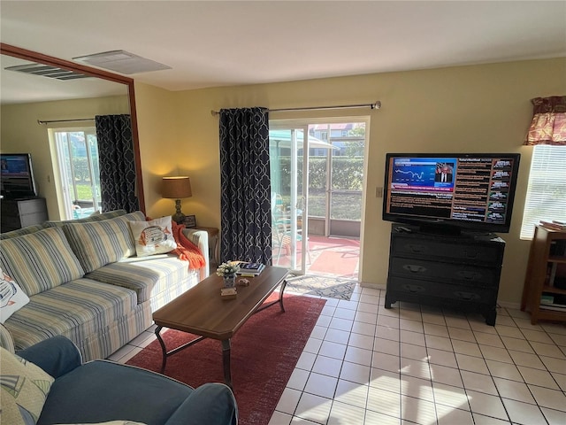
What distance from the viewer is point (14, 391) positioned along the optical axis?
1.08 meters

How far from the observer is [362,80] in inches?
120

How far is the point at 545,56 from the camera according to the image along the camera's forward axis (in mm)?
2479

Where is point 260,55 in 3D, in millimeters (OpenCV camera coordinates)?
(-193, -1342, 2459)

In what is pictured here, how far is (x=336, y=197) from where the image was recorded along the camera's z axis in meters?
5.50

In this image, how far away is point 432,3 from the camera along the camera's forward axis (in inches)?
64.3

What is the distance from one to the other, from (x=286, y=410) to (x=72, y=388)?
1120 mm

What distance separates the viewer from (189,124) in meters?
3.83

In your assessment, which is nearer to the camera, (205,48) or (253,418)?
(253,418)

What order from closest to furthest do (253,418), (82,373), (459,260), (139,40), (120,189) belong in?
(82,373) < (253,418) < (139,40) < (459,260) < (120,189)

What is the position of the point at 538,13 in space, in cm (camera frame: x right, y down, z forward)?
(154, -120, 174)

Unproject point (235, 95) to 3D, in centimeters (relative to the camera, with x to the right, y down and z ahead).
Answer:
(-58, -144, 354)

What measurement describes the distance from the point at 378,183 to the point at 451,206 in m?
0.74

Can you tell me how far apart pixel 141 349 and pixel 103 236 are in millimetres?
1060

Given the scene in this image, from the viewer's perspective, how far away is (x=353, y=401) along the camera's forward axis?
1.78 meters

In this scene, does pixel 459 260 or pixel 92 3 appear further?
pixel 459 260

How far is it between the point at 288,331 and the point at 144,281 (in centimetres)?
129

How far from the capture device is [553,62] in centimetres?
251

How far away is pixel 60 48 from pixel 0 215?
1410mm

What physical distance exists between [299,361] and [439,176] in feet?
6.69

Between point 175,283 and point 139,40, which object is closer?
point 139,40

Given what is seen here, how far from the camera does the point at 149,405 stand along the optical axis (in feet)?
4.01

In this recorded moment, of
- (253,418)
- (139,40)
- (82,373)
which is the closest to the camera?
(82,373)
